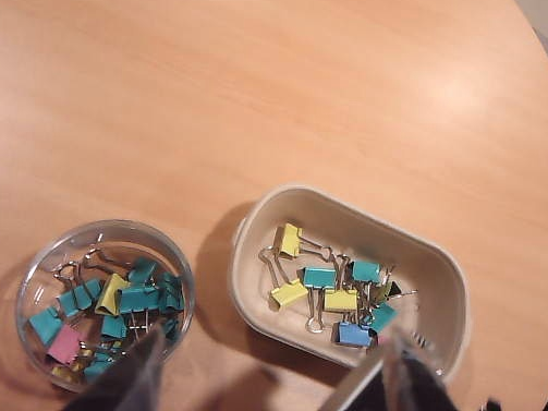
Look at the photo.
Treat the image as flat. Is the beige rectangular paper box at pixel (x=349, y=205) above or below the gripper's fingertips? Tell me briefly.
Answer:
In the image, the beige rectangular paper box at pixel (x=349, y=205) is above the gripper's fingertips.
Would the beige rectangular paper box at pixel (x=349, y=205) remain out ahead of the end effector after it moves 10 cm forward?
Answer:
yes
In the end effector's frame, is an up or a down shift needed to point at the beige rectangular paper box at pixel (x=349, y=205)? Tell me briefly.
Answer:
It's down.
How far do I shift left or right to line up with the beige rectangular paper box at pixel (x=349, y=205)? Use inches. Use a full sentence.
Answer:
The left-right offset of the beige rectangular paper box at pixel (x=349, y=205) with respect to the end effector is 1.1 in right.
